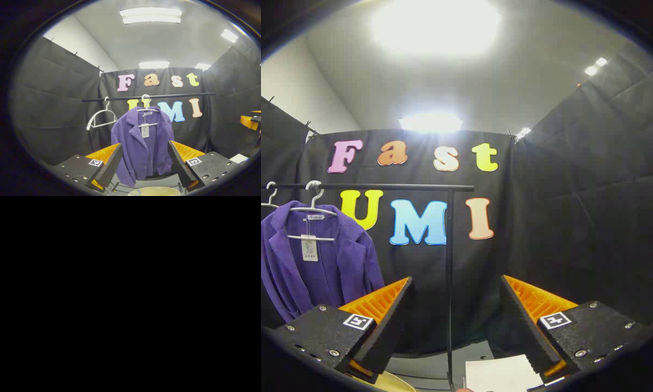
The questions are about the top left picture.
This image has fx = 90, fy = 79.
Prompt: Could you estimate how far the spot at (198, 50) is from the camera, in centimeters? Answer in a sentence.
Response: From the viewpoint of this photo, the spot at (198, 50) is 168.1 cm away.

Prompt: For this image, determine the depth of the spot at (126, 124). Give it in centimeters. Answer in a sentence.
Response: The range from the camera to the spot at (126, 124) is 41.0 cm.

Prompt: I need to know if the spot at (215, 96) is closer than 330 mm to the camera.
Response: no

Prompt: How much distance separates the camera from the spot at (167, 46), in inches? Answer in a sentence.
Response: Measured from the camera, the spot at (167, 46) is 79.0 in away.

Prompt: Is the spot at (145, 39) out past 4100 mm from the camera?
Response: no

